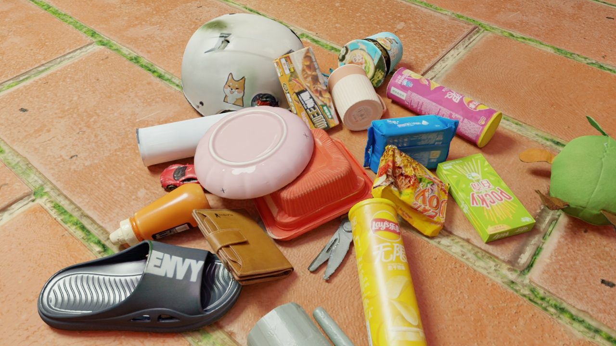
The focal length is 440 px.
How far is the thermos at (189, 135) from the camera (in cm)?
77.8
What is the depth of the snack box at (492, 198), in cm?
71.8
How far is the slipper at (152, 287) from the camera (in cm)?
57.1
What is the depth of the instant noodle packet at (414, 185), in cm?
68.7
